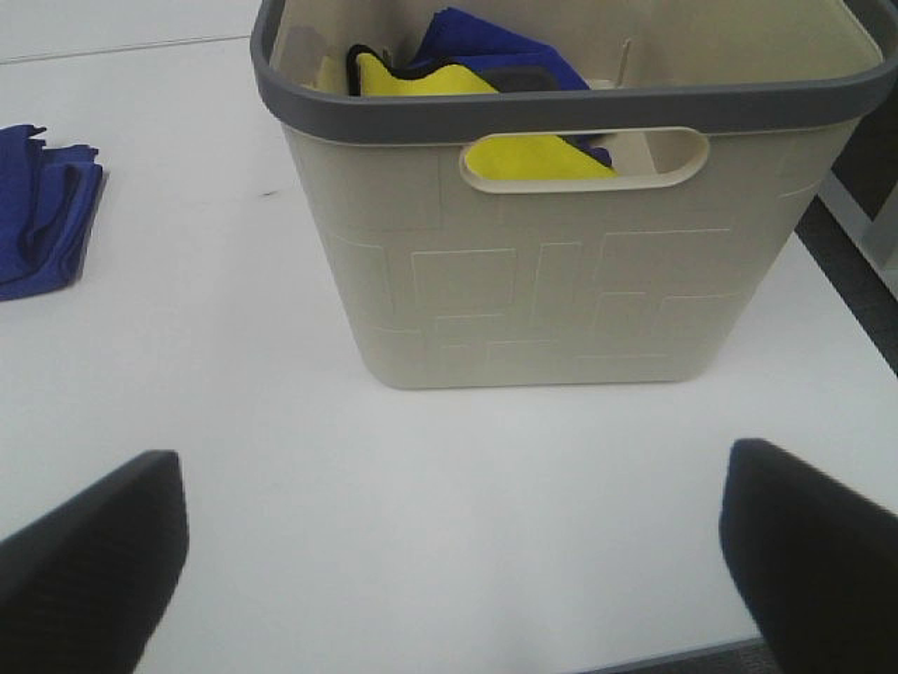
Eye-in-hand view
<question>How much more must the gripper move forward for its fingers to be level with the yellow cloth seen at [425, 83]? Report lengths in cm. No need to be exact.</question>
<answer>41</answer>
